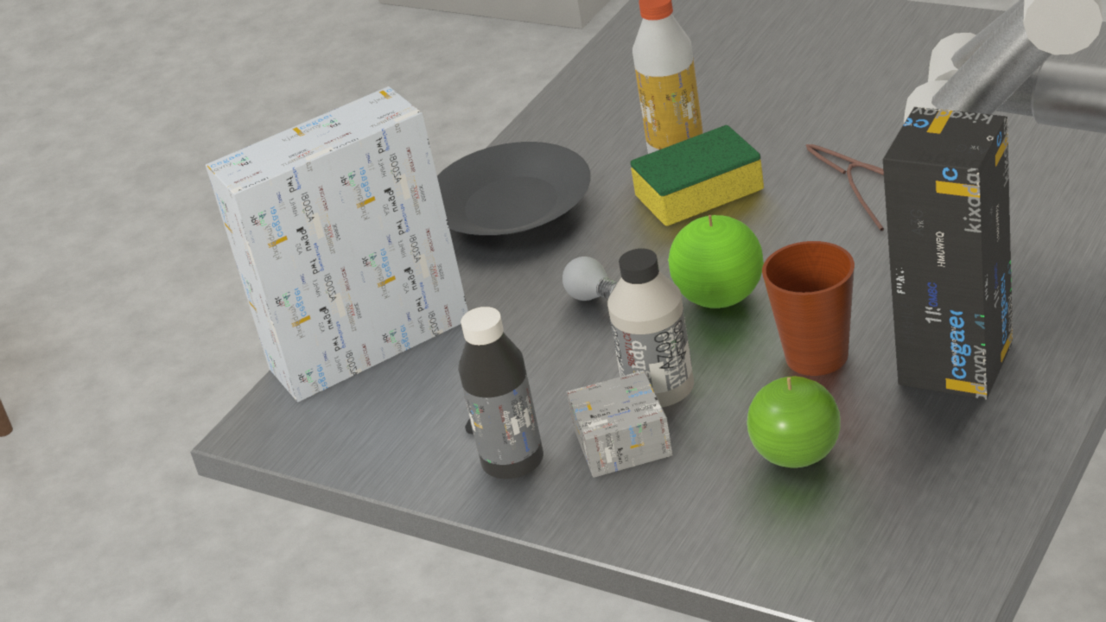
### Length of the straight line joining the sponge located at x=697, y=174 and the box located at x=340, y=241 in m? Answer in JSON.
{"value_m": 0.35}

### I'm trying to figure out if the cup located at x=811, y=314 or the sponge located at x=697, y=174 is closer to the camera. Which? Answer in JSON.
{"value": "cup"}

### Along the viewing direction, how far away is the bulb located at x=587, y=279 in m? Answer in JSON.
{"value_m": 1.66}

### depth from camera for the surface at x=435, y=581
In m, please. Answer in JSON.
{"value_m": 2.70}

